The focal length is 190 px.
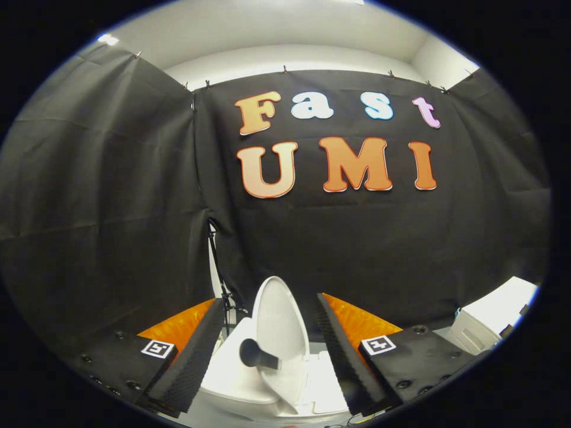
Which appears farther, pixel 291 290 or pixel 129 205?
pixel 291 290

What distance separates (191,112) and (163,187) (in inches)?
27.03

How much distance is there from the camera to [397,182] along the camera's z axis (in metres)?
1.00

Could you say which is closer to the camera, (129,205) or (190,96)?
(129,205)

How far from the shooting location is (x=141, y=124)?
634 mm

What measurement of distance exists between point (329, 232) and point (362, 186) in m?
0.35

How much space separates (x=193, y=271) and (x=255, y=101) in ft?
4.17

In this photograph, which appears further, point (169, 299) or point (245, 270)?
point (245, 270)

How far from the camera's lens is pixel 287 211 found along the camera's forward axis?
111.0 centimetres

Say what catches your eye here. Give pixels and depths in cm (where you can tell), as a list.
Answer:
- toilet (241, 380)
- thin dark stand (219, 267): 130.8 cm
- dark handle-like knob (255, 354)

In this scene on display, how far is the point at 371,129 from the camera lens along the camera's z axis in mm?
998

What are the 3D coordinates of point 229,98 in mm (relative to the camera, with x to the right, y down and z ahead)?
(-367, -925, 1084)

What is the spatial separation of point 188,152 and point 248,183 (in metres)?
0.44

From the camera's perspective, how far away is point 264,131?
107.7 centimetres

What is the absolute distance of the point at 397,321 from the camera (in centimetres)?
104.5

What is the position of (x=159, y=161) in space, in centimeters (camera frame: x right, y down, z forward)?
(-61.3, -30.4, 78.3)

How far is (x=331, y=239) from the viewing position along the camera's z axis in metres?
1.08

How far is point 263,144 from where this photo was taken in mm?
1086
